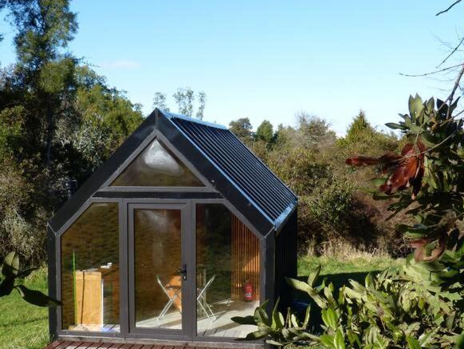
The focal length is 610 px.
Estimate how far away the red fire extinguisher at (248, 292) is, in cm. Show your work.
Endpoints: (248, 279), (248, 301)
Actual span ≈ 32.3 cm
Span in pixels = 301 − 279 = 22 px
Distance from the camera = focal length × actual span / span in pixels = 610 × 32.3 / 22 = 895.6 cm
